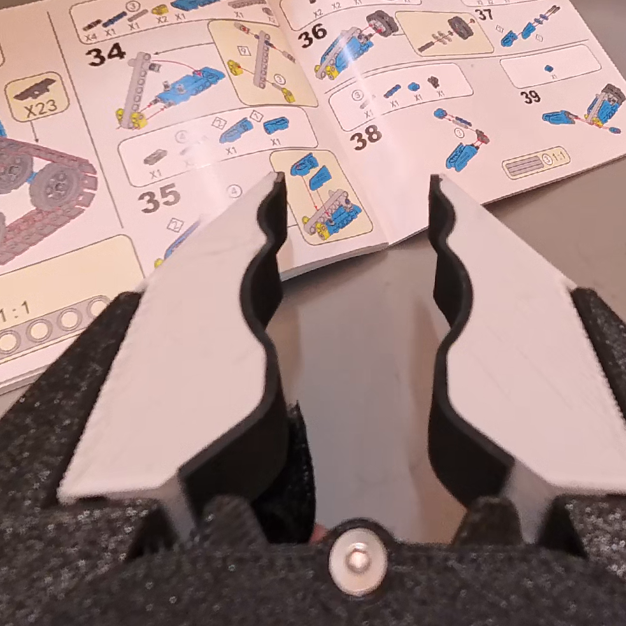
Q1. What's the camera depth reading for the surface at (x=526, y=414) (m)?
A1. Approximately 0.071 meters.

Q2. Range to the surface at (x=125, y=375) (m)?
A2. Approximately 0.082 meters.

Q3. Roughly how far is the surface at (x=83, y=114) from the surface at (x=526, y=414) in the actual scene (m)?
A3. Approximately 0.167 meters.

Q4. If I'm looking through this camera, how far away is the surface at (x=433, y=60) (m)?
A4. Approximately 0.211 meters.

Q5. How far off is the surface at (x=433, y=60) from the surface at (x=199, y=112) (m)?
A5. Approximately 0.110 meters.

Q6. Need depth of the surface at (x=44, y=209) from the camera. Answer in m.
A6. Approximately 0.166 meters.

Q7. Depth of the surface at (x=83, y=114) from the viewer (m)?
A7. Approximately 0.172 meters.

